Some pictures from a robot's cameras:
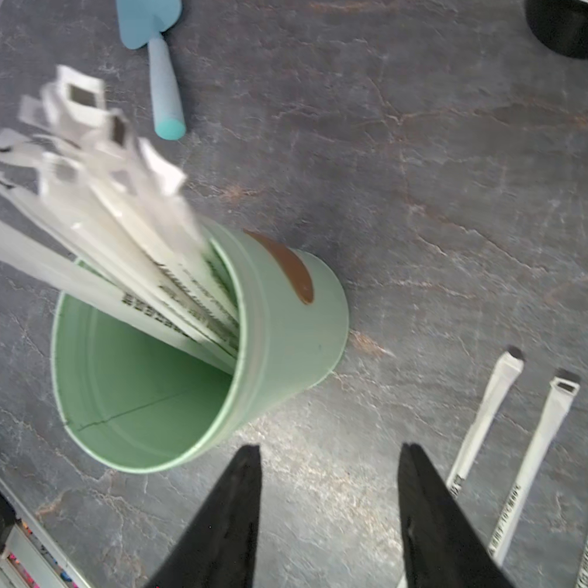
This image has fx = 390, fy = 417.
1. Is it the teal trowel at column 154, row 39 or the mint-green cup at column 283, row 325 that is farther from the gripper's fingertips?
the teal trowel
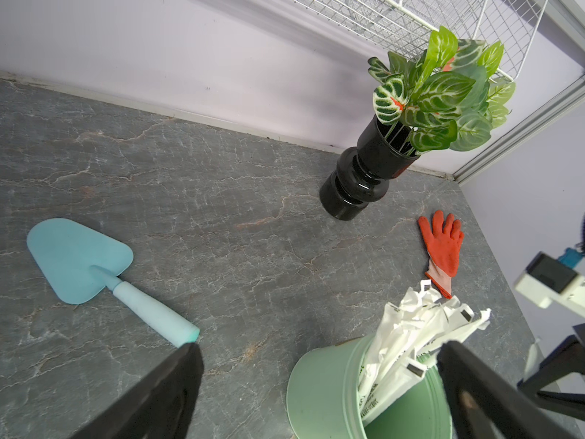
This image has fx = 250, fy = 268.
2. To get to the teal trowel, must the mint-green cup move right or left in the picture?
left
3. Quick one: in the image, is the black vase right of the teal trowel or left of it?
right
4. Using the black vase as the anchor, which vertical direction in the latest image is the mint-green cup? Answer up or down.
down
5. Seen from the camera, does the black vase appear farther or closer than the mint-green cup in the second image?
farther
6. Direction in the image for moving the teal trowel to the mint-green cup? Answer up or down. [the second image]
down
